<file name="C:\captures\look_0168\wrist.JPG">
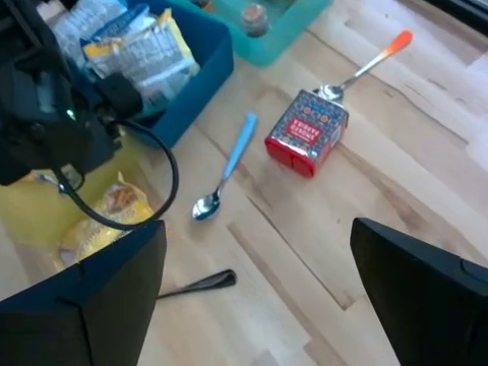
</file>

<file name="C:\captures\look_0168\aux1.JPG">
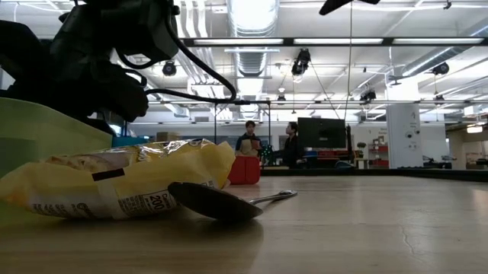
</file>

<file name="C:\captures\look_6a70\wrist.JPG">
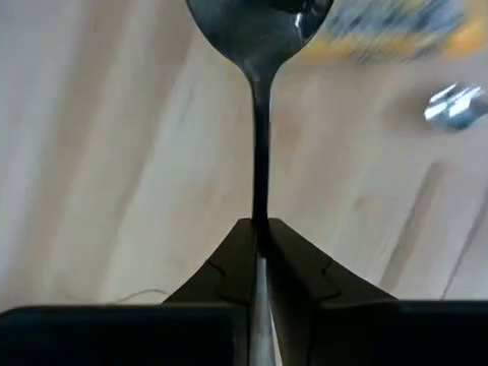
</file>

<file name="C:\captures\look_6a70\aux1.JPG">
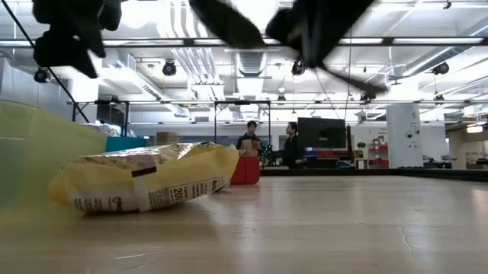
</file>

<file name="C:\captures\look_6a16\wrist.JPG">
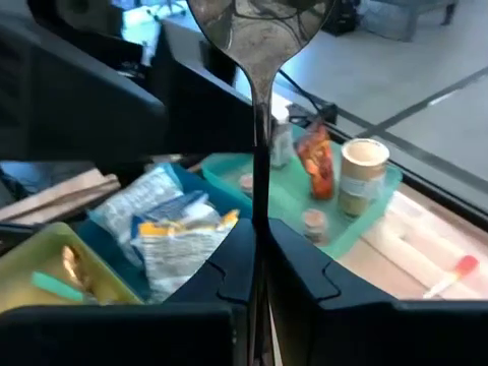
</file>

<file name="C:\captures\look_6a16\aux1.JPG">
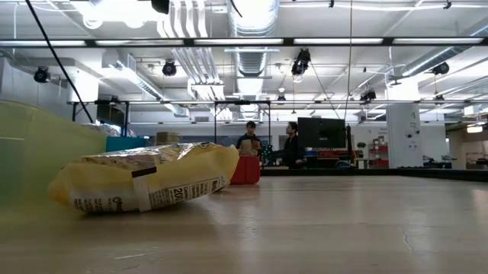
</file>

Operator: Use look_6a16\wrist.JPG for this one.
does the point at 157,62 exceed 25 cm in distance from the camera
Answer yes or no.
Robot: No.
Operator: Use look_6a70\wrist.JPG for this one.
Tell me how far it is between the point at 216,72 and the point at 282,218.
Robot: 11 cm.
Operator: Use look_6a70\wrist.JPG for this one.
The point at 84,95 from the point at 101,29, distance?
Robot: 5 cm.
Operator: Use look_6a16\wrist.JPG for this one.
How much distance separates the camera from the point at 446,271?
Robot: 43 cm.
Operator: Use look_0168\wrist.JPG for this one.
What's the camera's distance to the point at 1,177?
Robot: 34 cm.
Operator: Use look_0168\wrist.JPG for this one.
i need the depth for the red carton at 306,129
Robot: 38 cm.
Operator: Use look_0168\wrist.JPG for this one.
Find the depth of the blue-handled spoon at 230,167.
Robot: 43 cm.
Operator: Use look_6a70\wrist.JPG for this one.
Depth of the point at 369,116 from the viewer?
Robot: 22 cm.
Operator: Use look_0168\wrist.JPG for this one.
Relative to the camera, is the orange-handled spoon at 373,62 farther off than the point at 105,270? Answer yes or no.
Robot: Yes.
